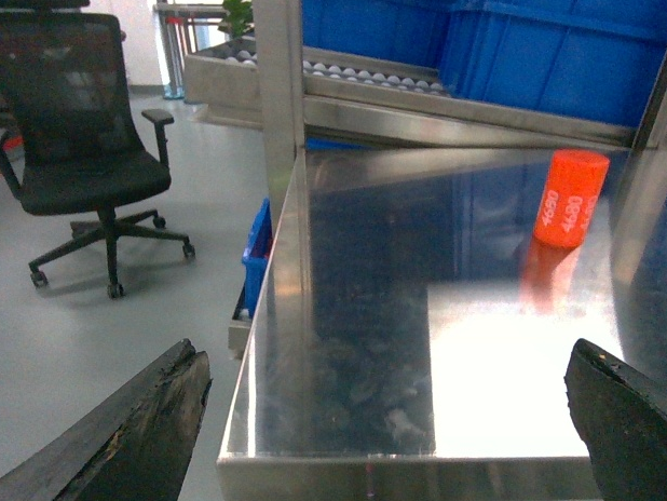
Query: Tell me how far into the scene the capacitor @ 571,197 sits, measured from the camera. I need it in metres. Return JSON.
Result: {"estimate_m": 0.389}
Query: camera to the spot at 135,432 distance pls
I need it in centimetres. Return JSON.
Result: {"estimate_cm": 7.3}
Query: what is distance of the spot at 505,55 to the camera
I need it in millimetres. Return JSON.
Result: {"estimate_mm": 728}
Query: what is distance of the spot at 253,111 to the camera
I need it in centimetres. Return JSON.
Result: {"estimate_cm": 73.0}
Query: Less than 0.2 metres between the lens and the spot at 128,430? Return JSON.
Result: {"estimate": true}
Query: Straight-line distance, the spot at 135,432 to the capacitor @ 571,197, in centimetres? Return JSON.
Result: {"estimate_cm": 41.1}
